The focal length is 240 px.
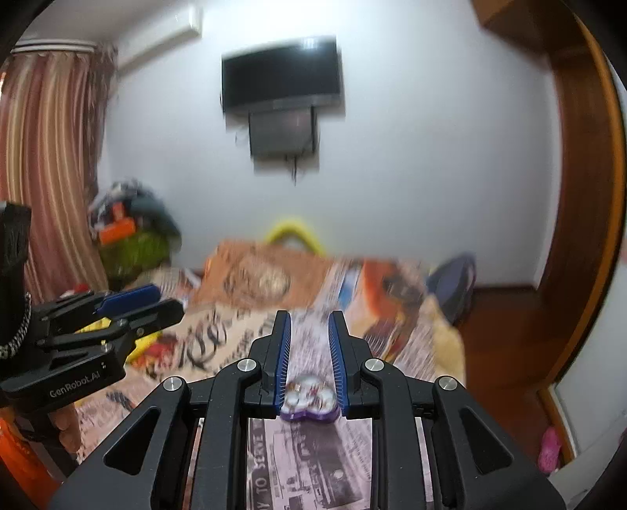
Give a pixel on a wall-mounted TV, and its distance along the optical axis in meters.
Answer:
(280, 75), 1.101 meters

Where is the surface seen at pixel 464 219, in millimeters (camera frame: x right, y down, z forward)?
(1038, -259, 1320)

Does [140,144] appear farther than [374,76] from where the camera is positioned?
Yes

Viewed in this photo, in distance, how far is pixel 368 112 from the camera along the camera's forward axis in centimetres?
117.9

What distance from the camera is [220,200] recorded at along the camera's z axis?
1.55m

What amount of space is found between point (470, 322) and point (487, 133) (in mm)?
1224

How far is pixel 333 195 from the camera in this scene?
56.04 inches

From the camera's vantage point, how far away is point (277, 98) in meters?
1.17

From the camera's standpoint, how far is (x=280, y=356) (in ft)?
0.28

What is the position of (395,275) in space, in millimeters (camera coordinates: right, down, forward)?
(301, 54, 773)

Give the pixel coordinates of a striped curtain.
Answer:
(43, 157)

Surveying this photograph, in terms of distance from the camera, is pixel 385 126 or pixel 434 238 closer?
pixel 385 126

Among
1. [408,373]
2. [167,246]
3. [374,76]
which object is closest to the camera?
[408,373]

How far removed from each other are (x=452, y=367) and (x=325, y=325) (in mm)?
331

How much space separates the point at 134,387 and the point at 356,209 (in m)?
1.39

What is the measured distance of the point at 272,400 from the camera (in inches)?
2.59

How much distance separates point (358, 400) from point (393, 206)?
1.46m

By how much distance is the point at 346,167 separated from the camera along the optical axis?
1341mm

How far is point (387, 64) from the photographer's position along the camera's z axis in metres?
1.03
